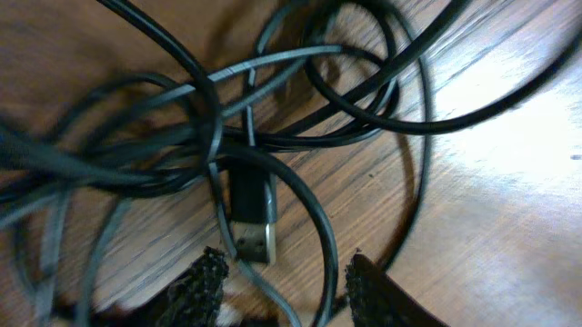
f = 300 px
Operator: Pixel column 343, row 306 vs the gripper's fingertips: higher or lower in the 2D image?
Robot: lower
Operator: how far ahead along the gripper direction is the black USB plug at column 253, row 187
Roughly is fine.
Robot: 0.02 m
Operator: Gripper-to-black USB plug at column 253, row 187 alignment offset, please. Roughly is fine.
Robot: left 0.01 m, up 0.02 m
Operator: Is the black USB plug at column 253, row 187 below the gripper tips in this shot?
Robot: no
